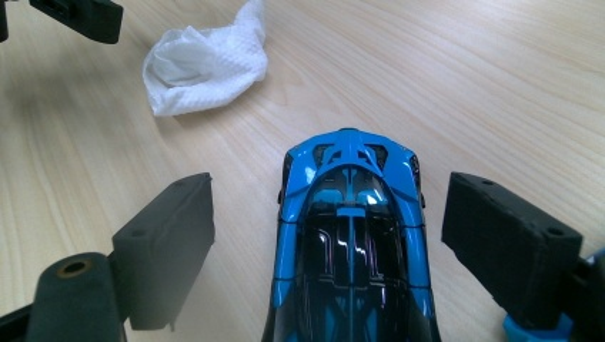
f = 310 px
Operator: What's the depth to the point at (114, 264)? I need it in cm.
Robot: 6.3
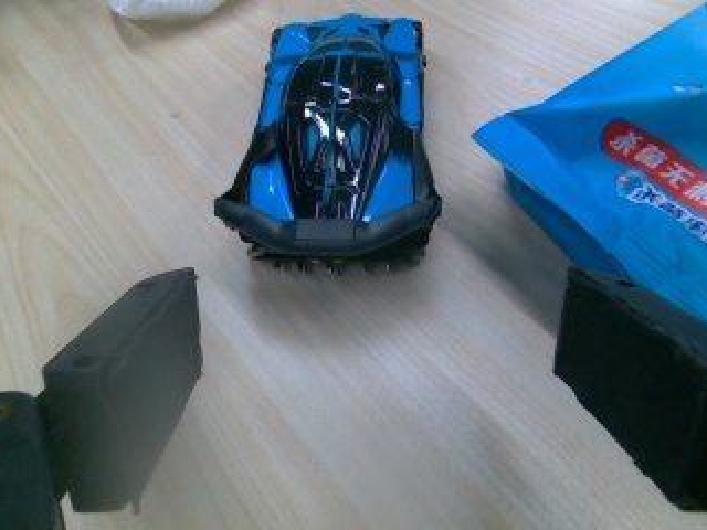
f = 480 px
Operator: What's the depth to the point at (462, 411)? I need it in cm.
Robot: 13.9
